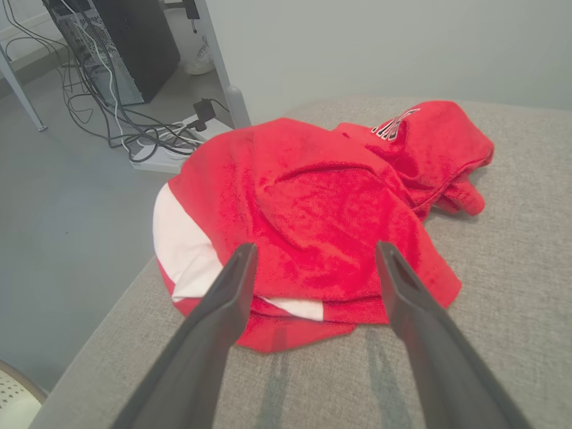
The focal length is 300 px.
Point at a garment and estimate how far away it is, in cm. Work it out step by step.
Location: (290, 186)
Endpoints: (160, 265), (472, 186)
Span in the image = √((472 - 160)² + (265 - 186)²) = 322 px
Physical span ≈ 21.6 cm
Depth = focal length · physical span / span in the image = 300 · 21.6 / 322 = 20.1 cm
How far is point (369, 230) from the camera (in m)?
0.170
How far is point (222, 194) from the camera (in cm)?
21.9
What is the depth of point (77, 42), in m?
1.132
